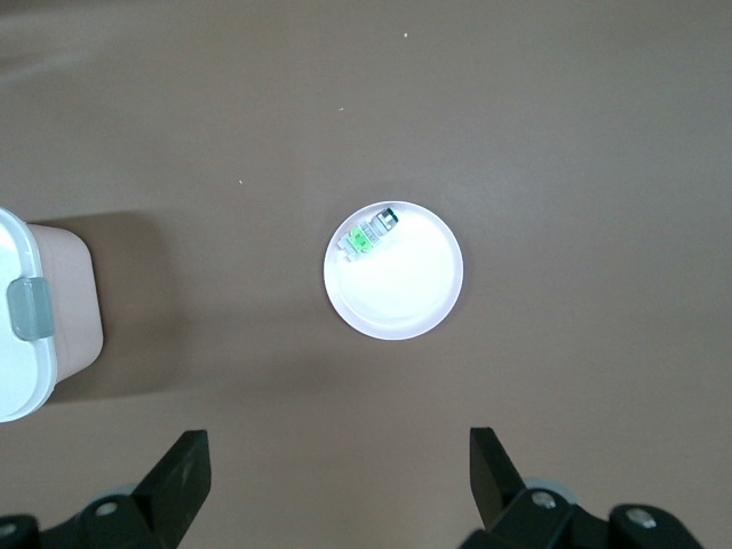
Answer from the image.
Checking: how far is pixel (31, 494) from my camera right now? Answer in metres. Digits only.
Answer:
0.642
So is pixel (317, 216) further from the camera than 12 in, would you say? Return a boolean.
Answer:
True
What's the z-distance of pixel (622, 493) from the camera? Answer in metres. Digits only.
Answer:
0.619
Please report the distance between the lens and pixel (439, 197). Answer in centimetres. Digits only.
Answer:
59.6
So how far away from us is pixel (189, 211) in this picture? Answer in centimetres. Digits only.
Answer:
60.7
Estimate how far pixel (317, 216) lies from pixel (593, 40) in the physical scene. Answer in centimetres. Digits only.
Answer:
43.1
